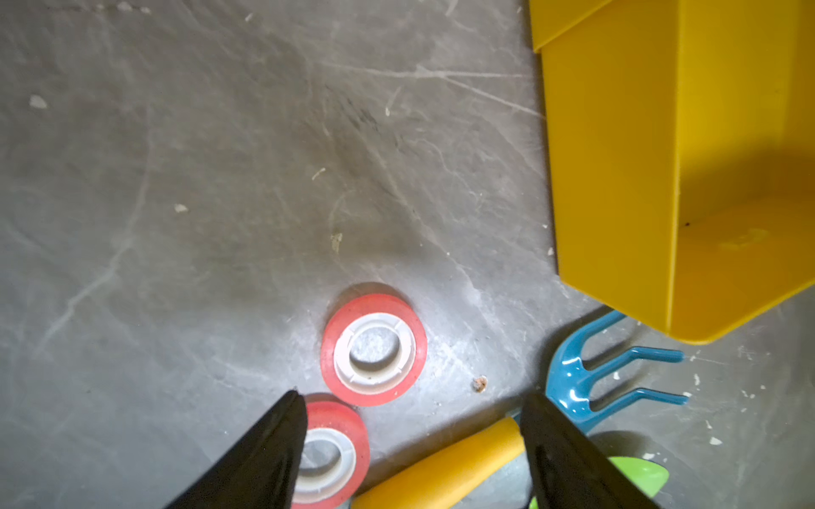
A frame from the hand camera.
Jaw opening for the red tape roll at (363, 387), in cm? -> 5.2 centimeters.
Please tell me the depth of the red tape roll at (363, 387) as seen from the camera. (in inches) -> 5.7 inches.
